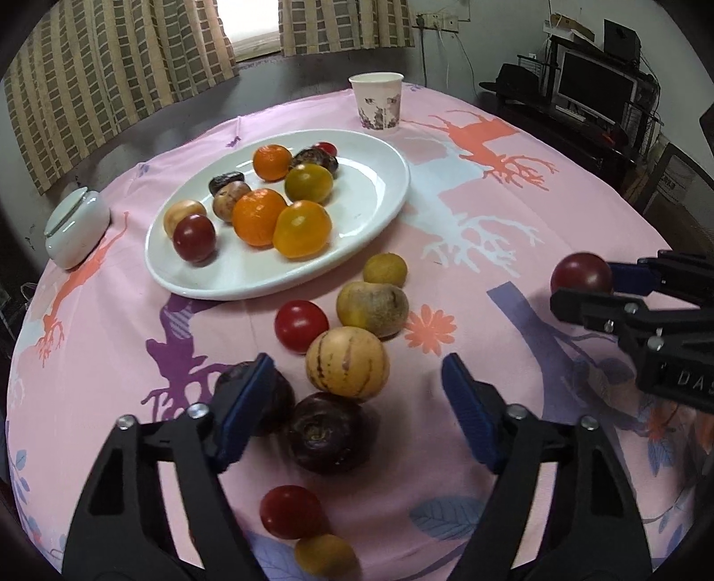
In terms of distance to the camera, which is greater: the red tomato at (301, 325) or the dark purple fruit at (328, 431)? The red tomato
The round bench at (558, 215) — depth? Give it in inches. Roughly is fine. About 8in
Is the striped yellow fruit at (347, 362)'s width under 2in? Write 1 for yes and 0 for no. 1
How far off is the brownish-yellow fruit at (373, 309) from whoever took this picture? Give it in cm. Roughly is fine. About 14cm
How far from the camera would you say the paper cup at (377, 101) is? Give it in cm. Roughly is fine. About 29cm
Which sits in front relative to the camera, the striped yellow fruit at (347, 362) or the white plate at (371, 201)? The striped yellow fruit
